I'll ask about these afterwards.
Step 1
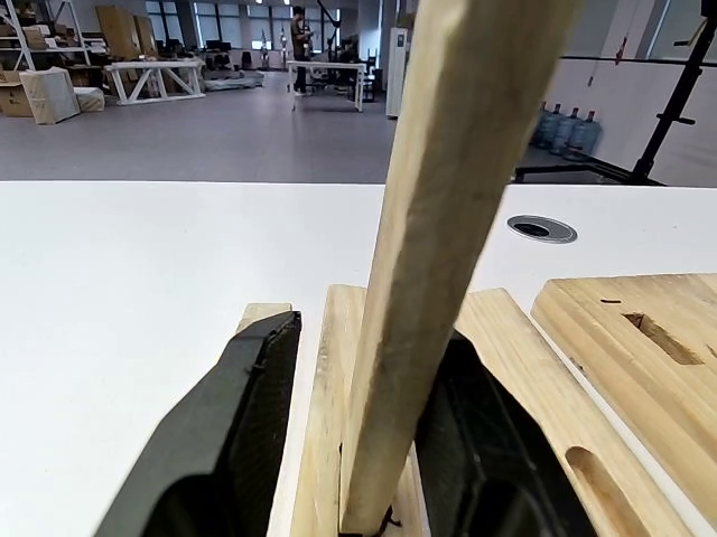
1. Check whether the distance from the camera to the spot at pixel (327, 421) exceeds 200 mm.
Nope
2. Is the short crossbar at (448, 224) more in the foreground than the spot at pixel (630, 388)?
Yep
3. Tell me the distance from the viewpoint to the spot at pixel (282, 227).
About 294 mm
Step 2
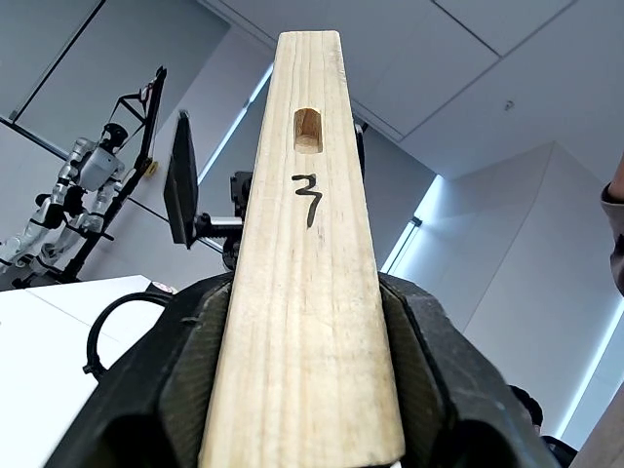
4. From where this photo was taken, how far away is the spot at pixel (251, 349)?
About 70 mm
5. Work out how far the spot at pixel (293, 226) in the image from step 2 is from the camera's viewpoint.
About 92 mm
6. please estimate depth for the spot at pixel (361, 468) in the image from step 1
About 67 mm
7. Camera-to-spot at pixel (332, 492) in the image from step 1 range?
About 100 mm
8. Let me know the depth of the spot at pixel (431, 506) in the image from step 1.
About 63 mm
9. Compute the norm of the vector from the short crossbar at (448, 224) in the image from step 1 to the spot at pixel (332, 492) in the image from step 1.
About 90 mm
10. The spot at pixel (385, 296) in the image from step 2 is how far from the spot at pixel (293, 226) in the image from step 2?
About 35 mm
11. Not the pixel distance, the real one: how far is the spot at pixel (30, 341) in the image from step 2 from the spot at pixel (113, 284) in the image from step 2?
About 501 mm
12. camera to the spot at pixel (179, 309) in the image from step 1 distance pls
About 201 mm
